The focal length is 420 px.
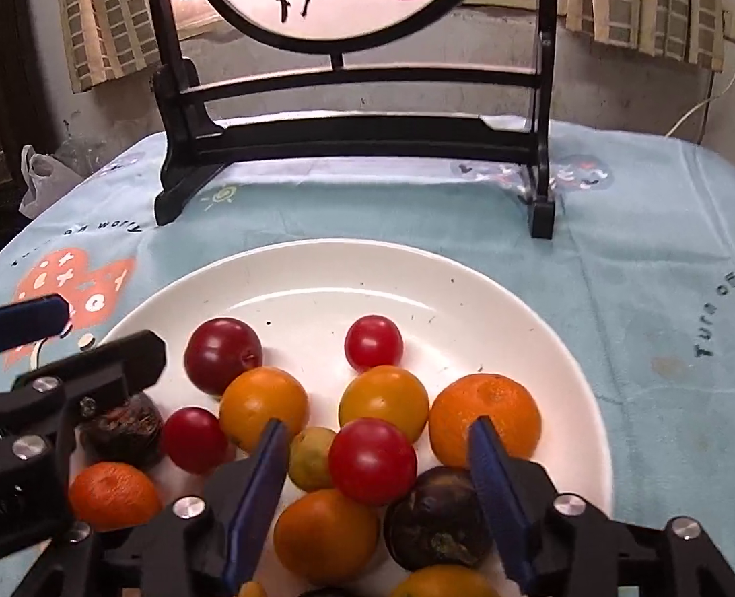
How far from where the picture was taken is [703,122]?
65.7 centimetres

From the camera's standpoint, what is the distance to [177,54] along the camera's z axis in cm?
32.6

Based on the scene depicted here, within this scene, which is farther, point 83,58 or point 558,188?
point 83,58

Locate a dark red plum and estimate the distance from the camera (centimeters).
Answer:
[223, 355], 18.1 centimeters

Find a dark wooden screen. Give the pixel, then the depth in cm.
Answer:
(351,145), 35.5 cm

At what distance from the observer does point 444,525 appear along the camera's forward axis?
0.391 feet

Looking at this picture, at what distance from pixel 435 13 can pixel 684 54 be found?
66.7cm

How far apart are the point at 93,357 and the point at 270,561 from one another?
0.343ft

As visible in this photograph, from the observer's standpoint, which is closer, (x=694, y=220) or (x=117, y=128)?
(x=694, y=220)

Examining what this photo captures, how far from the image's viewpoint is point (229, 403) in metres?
0.161

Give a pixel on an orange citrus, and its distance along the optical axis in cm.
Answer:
[327, 534], 11.9 cm

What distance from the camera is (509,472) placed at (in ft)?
0.275

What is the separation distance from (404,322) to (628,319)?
5.28 inches

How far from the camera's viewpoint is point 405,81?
304mm

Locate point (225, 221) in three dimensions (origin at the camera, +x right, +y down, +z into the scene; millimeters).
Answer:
(-120, -66, 334)

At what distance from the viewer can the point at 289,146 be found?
36.8 cm

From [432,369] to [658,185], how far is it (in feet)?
1.047

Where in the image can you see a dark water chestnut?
(436, 519)

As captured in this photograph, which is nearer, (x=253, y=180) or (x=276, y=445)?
(x=276, y=445)

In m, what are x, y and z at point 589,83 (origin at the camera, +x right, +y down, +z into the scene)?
(0.489, -0.490, 0.739)

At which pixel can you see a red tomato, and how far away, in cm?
(372, 462), 12.0 cm

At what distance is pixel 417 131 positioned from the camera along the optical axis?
0.337 metres

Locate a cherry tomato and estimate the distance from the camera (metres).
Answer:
[374,342], 0.192 metres
